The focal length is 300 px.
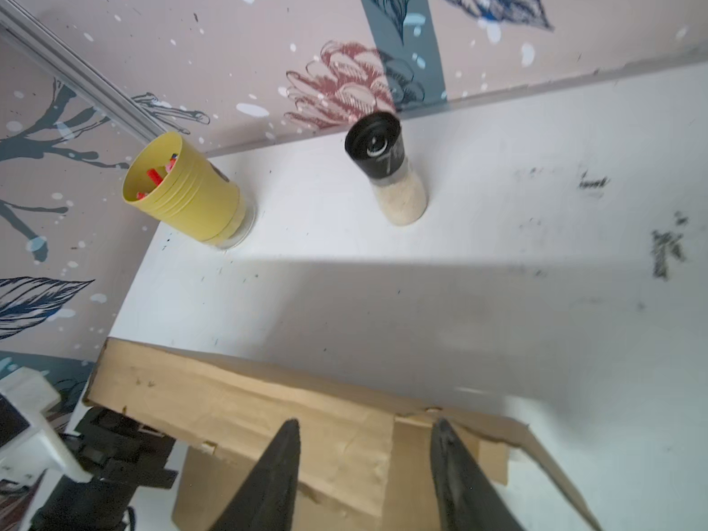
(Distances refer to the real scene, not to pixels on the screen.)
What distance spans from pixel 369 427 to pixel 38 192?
2.389ft

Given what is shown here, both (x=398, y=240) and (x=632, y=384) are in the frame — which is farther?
(x=398, y=240)

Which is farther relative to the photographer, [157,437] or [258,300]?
[258,300]

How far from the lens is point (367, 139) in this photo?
32.6 centimetres

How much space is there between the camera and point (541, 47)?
0.389 m

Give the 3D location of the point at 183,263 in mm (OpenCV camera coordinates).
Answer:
(-318, -4, 584)

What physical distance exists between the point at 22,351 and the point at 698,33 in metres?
1.071

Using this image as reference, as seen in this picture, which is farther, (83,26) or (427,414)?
(83,26)

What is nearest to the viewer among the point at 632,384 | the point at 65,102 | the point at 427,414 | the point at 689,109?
the point at 427,414

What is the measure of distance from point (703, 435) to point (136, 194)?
67.0 cm

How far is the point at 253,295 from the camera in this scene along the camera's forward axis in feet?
1.567

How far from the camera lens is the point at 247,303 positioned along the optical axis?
0.477 metres

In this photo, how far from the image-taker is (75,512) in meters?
0.248

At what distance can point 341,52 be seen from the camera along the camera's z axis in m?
0.462

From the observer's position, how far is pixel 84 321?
0.621 meters

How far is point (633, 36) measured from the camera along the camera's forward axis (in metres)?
0.353

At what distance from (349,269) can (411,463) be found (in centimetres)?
29.6

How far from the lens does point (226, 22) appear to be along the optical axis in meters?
0.462

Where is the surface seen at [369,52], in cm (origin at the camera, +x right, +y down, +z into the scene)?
(2.4, -30.0, 45.2)

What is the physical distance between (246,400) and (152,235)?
69.3 cm

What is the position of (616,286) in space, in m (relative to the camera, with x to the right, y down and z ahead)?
(0.252, 0.018, 0.282)

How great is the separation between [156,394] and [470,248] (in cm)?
32.7

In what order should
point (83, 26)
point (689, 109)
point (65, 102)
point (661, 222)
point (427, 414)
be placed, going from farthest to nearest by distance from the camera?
point (65, 102) → point (83, 26) → point (689, 109) → point (661, 222) → point (427, 414)
